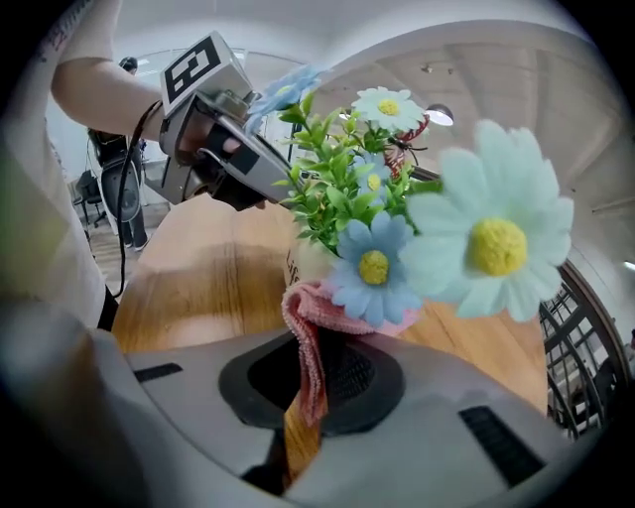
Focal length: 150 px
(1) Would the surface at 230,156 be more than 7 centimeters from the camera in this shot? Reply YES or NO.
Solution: YES
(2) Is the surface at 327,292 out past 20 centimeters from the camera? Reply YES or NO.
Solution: NO
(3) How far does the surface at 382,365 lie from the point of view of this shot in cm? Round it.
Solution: about 5 centimeters
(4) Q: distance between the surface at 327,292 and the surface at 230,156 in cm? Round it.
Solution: about 12 centimeters
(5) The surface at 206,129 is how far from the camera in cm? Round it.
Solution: about 8 centimeters
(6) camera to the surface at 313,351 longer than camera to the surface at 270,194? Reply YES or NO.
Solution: NO
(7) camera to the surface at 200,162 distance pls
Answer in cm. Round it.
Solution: about 10 centimeters
